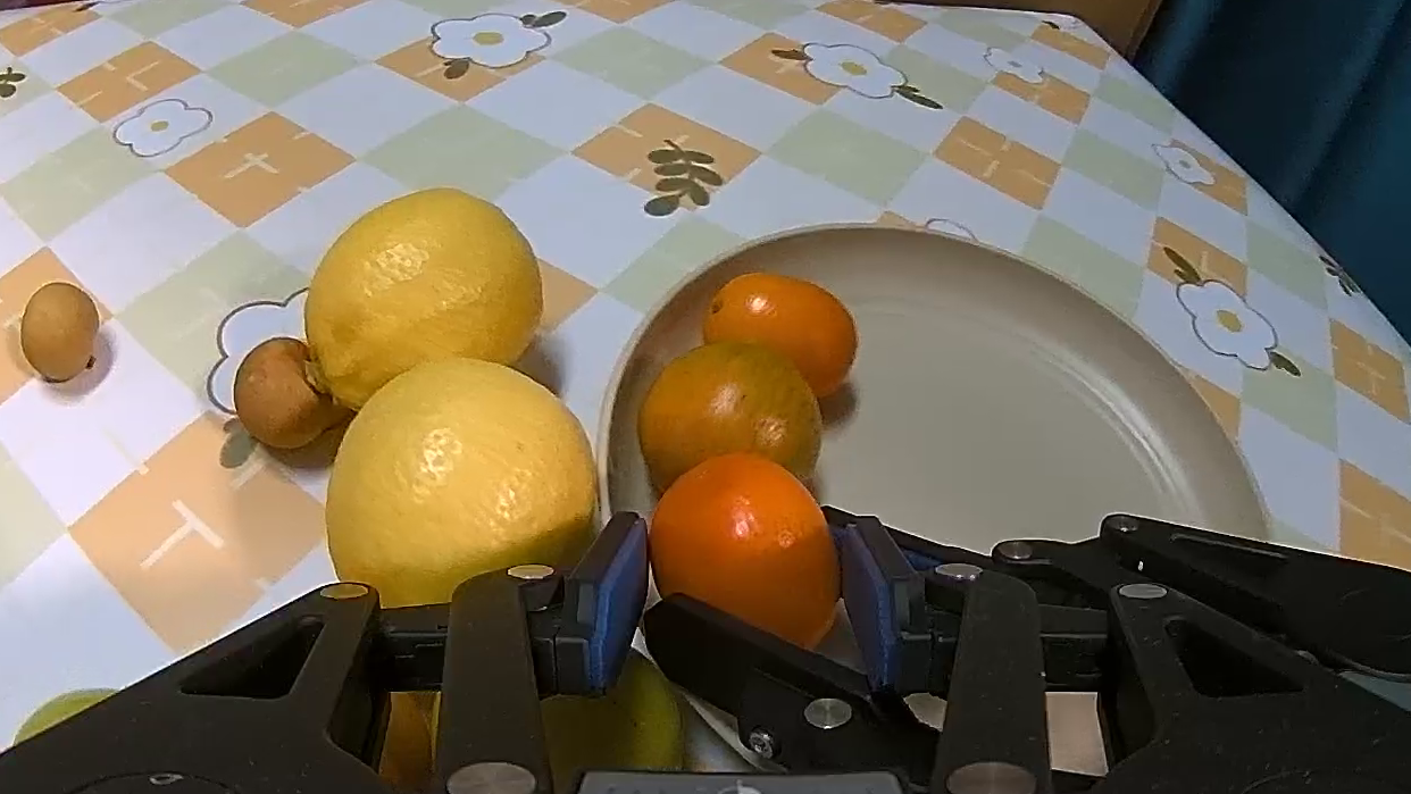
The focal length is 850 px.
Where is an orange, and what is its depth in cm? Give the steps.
Location: (795, 317)
Opposite edges: (718, 292), (854, 359)
Size in pixels = √((854 − 718)² + (359 − 292)²) = 152 px
Actual size ≈ 4.0 cm
Distance = focal length × actual size ÷ size in pixels = 850 × 4.0 ÷ 152 = 22.4 cm
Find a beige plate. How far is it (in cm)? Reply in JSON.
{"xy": [1003, 409], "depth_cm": 25.7}
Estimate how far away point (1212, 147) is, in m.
0.471
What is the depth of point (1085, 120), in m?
0.441
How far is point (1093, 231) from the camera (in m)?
0.359
